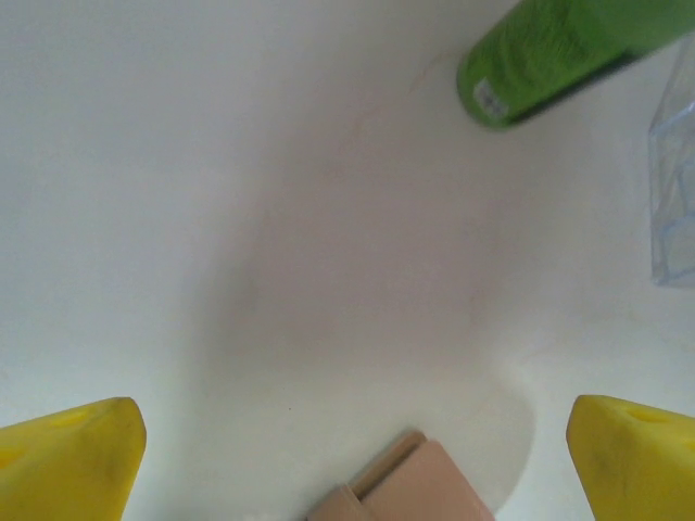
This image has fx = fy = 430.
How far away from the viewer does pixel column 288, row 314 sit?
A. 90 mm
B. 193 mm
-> B
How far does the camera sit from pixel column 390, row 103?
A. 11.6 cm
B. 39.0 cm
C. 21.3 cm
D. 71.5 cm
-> C
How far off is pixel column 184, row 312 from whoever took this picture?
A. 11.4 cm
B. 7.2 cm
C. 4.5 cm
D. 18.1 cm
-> D
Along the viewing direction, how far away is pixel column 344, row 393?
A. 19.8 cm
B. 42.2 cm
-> A
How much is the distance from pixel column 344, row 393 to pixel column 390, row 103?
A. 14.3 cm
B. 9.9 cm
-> A
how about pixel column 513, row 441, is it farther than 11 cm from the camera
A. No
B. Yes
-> B
